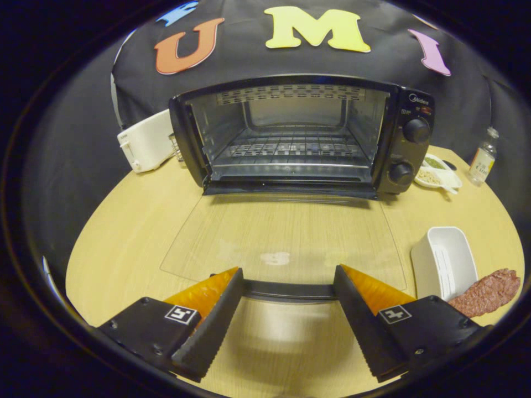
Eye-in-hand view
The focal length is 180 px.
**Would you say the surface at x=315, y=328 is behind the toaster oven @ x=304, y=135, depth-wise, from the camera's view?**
no

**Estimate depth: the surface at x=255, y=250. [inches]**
8.1 in

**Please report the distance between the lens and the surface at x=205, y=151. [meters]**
0.251 m

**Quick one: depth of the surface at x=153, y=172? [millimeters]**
437 mm

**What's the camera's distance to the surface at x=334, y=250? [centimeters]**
18.8 cm

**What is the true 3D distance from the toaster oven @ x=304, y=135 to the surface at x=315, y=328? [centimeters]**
38.9 cm

